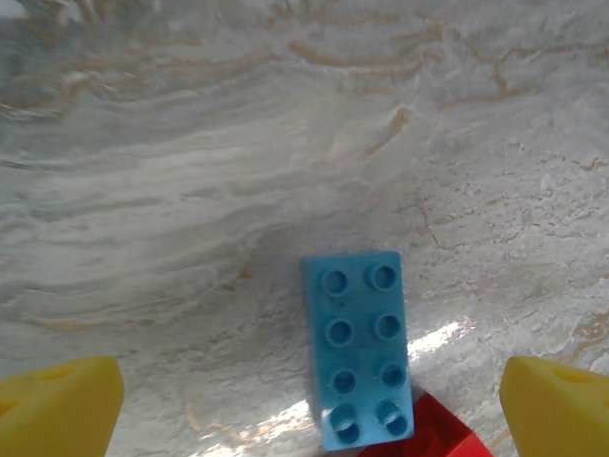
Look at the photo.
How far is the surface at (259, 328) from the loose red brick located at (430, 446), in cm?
That's roughly 7.0 centimetres.
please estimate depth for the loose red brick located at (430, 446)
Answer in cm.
The camera is 12.9 centimetres from the loose red brick located at (430, 446).
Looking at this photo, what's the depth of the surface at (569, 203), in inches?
It's 6.4 inches away.
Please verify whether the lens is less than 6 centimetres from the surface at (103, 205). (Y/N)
N
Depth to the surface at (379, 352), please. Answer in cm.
Somewhere near 13.0 centimetres.
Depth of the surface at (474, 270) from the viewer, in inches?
Around 6.2 inches.
